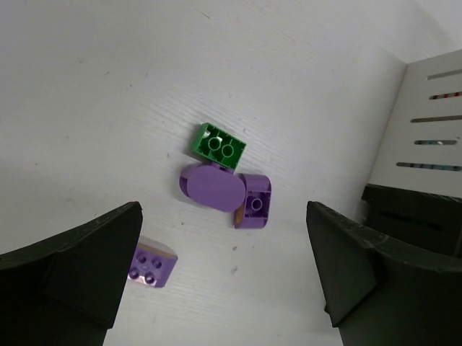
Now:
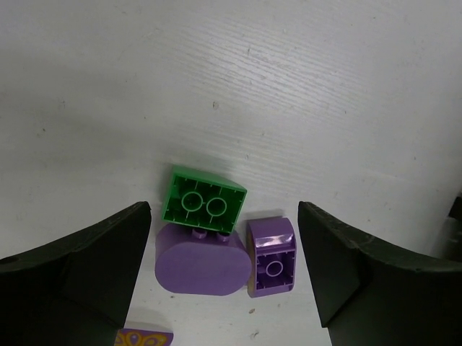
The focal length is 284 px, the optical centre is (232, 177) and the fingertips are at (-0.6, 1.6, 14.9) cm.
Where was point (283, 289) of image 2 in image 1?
[260, 223]
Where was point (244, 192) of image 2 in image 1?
[244, 144]
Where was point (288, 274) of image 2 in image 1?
[265, 211]
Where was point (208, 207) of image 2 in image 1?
[223, 149]
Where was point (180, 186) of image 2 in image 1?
[209, 131]
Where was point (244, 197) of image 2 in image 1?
[244, 148]
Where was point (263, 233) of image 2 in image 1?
[251, 178]
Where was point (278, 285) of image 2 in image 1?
[258, 217]
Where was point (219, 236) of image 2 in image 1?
[227, 169]
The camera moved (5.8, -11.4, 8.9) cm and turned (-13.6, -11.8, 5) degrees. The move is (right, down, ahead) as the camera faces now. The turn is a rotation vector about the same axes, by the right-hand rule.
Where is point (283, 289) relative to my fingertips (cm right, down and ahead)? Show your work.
In image 1: (260, 223)
Lens distortion: small
Without the rotation = (260, 223) rotated by (13.6, 11.8, -5) degrees = (322, 150)
Shift in y = 150 − 289 = -139 px
Pixels from centre = 150 − 177 = -27 px
Depth = (focal length × move down − pixels from centre × move ahead) / shift = (284 × (-11.4) − (-27) × 8.9) / (-139) = (-3237.6 − (-240.3)) / (-139) = -2997.3 / (-139) = 21.6 cm
Right of the camera = (x − centre x) × depth / focal length = (283 − 232) × 21.6 / 284 = 3.9 cm
Down from the camera = (y − centre y) × depth / focal length = (289 − 177) × 21.6 / 284 = 8.5 cm
From the fingertips = (right, down, depth) − fingertips = (3.9, 8.5, 21.6) − (-0.6, 1.6, 14.9) = (4.5, 6.9, 6.7) cm
Would the fingertips close on that exact spot? no
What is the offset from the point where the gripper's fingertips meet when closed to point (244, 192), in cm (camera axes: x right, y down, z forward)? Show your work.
In image 1: (244, 144)
Lens distortion: small
Without the rotation = (244, 144) rotated by (13.6, 11.8, -5) degrees = (300, 66)
Shift in y = 66 − 192 = -126 px
Pixels from centre = 66 − 177 = -111 px
Depth = (focal length × move down − pixels from centre × move ahead) / shift = (284 × (-11.4) − (-111) × 8.9) / (-126) = (-3237.6 − (-987.9)) / (-126) = -2249.7 / (-126) = 17.9 cm
Right of the camera = (x − centre x) × depth / focal length = (244 − 232) × 17.9 / 284 = 0.8 cm
Down from the camera = (y − centre y) × depth / focal length = (192 − 177) × 17.9 / 284 = 0.9 cm
From the fingertips = (right, down, depth) − fingertips = (0.8, 0.9, 17.9) − (-0.6, 1.6, 14.9) = (1.4, -0.7, 3.0) cm
Would the fingertips close on that exact spot? no
